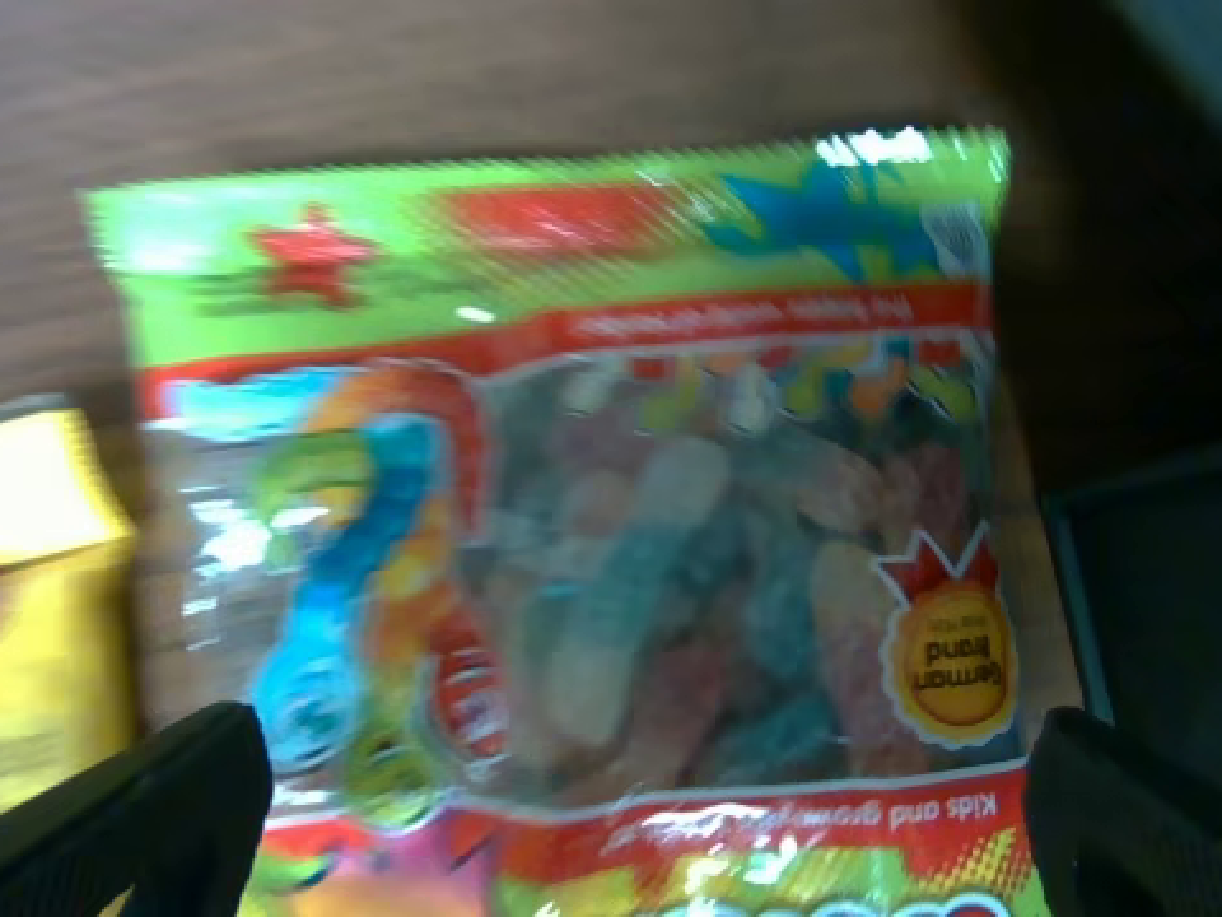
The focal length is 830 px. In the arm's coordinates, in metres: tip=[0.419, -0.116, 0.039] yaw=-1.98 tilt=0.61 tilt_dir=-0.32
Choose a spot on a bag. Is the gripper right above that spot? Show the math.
Bag: at (563, 398)
Going straight down, the gripper lands at: (654, 697)
Gap right in the image: about -0.017 m
Gap up in the image: about 0.052 m
Image right, in the arm's axes = (cos(yaw), sin(yaw)) = (cos(-1.98), sin(-1.98)) = (-0.398, -0.917)
Image up, in the arm's axes = (-sin(yaw), cos(yaw)) = (0.917, -0.398)
Move = gap right * image right + gap up * image up = -0.017 * (-0.398, -0.917) + 0.052 * (0.917, -0.398) = (0.054, -0.005) m
Goal = tip + move = (0.419, -0.116) + (0.054, -0.005) = (0.473, -0.121) m
Length of the move = sqrt(0.054^2 + (-0.005)^2) = 0.054 m
Lined up (within 0.02 m)? 0.054 >= 0.02, so no
